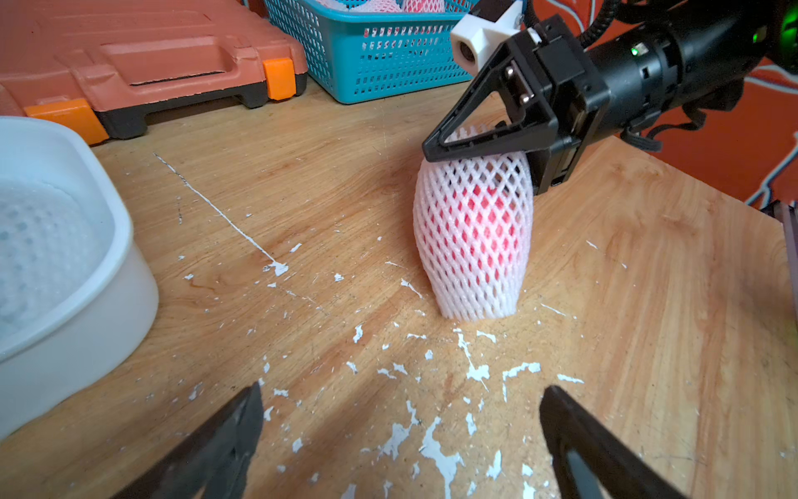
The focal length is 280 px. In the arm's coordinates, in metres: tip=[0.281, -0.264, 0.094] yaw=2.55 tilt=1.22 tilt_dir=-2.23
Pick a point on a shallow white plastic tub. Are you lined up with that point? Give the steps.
Shallow white plastic tub: at (79, 292)
Going straight down, the gripper lands at: (380, 443)
Error right in the image ≈ -0.129 m
Error up in the image ≈ 0.034 m
Image right, in the arm's axes = (cos(yaw), sin(yaw)) = (cos(2.55), sin(2.55)) = (-0.830, 0.558)
Image up, in the arm's axes = (-sin(yaw), cos(yaw)) = (-0.558, -0.830)
Move = error right * image right + error up * image up = -0.129 * (-0.830, 0.558) + 0.034 * (-0.558, -0.830) = (0.088, -0.100) m
Goal = tip + move = (0.281, -0.264) + (0.088, -0.100) = (0.369, -0.364) m
Distance to move = sqrt(0.088^2 + (-0.100)^2) = 0.133 m
Lined up (within 0.02 m)? 0.133 >= 0.02, so no
